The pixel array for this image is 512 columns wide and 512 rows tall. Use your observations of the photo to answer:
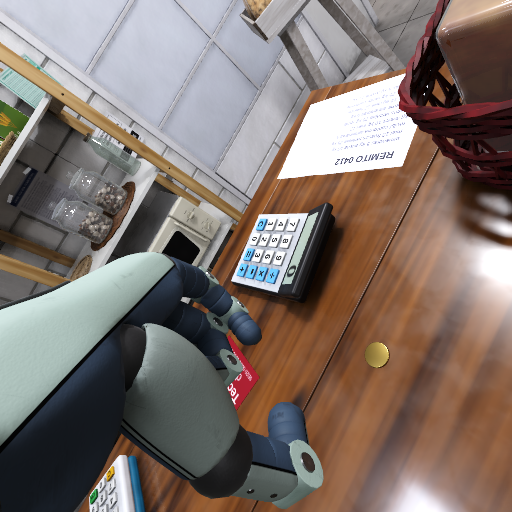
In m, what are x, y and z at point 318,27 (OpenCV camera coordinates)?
(0.407, -1.487, 2.127)

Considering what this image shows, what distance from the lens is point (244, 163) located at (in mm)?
2062

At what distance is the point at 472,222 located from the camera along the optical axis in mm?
287

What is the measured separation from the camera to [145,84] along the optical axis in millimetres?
1647

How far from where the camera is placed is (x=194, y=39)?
1726 mm

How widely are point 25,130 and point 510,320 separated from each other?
53.12 inches

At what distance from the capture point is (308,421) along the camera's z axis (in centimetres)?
31.3

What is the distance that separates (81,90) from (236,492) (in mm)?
1820

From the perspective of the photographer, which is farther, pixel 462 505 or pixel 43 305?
pixel 462 505

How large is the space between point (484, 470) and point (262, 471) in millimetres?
210

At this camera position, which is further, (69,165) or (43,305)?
(69,165)

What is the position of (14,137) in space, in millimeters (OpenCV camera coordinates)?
(-836, -410, 1131)

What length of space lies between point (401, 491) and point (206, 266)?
139.2cm

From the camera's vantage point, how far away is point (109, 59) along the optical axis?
1.537m

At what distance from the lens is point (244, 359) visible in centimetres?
40.7

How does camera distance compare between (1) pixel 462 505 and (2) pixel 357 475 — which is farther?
(2) pixel 357 475

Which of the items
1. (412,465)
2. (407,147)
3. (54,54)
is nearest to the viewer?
(412,465)

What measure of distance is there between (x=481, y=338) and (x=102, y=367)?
27.3 centimetres

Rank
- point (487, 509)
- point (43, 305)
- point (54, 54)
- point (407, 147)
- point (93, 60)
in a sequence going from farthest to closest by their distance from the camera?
point (93, 60) > point (54, 54) > point (407, 147) > point (487, 509) > point (43, 305)

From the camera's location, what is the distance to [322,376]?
1.063ft

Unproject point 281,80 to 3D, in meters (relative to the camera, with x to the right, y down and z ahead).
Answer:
(0.161, -1.111, 2.068)

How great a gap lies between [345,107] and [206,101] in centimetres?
155.7

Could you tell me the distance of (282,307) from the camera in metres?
0.401
